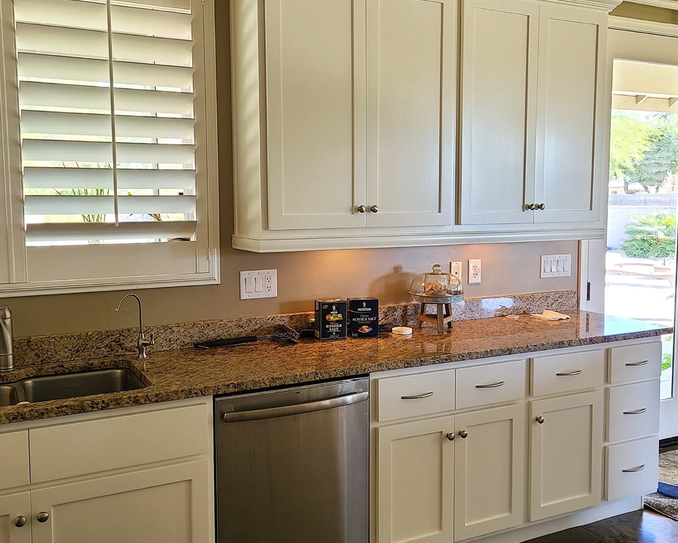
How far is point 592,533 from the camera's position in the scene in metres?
2.99

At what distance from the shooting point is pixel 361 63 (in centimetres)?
254

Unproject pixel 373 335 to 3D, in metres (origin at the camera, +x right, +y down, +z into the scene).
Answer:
(0.15, 0.27, 2.83)

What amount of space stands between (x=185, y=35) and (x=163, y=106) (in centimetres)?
29

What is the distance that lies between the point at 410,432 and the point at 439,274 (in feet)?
2.58

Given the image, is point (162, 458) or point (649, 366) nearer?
point (162, 458)

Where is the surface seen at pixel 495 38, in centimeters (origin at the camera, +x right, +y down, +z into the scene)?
(65, -97, 281)

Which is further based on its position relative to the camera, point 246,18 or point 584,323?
point 584,323

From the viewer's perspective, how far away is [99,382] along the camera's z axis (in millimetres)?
2437

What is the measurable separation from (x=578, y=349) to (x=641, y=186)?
4.45ft

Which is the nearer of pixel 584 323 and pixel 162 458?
pixel 162 458

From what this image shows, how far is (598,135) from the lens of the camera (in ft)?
10.2

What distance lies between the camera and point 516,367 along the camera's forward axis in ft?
8.82

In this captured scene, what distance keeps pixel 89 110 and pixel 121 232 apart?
45 cm

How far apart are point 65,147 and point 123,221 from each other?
1.05 ft

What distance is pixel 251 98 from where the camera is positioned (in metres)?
2.48

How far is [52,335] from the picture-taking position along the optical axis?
245 centimetres

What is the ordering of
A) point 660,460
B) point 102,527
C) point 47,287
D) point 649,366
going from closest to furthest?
point 102,527 → point 47,287 → point 649,366 → point 660,460

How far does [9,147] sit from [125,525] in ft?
4.30

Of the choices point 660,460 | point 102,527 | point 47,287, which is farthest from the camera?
point 660,460

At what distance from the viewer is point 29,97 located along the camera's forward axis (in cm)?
232

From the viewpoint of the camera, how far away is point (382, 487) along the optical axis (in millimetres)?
2465

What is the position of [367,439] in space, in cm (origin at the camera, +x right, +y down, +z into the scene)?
(10, 60, 243)
